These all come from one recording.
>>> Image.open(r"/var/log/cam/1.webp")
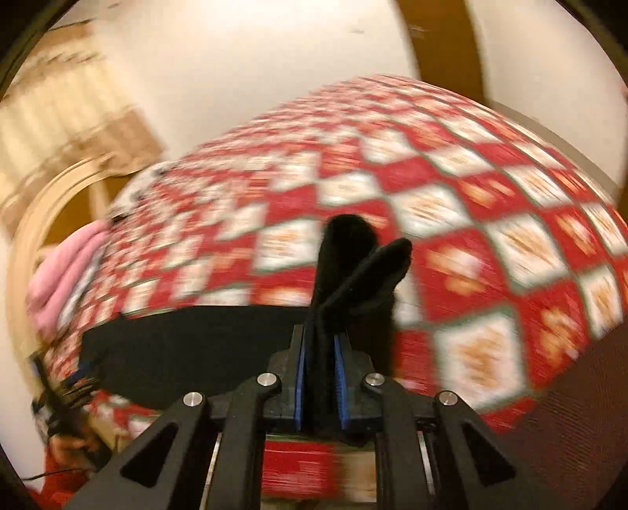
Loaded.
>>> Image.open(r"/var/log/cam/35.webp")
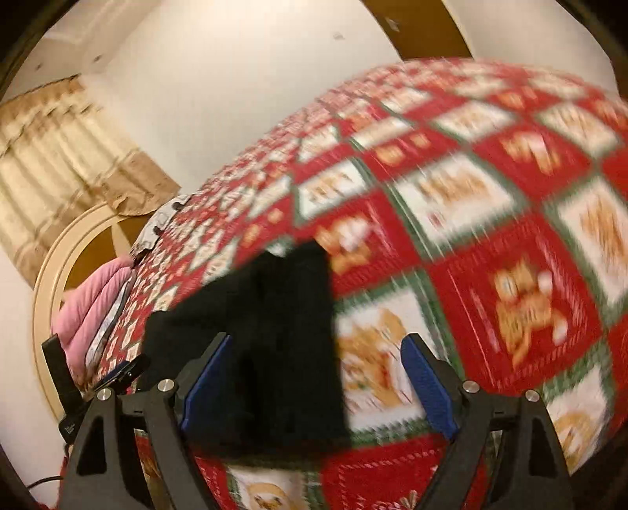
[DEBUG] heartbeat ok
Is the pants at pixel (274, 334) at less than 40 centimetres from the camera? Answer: Yes.
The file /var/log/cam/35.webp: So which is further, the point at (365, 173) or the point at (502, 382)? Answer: The point at (365, 173) is the more distant one.
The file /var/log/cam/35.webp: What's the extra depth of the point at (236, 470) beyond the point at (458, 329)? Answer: About 2.2 centimetres.
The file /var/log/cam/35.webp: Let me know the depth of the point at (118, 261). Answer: Somewhere near 83.2 centimetres.
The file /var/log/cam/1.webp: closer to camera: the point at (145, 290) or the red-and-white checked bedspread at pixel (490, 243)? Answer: Closer: the red-and-white checked bedspread at pixel (490, 243)
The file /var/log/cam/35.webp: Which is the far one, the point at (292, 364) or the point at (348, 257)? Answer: That's the point at (348, 257).
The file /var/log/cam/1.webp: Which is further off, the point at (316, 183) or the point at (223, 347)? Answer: The point at (316, 183) is more distant.
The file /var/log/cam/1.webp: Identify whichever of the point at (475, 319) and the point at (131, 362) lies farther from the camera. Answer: The point at (131, 362) is further away.
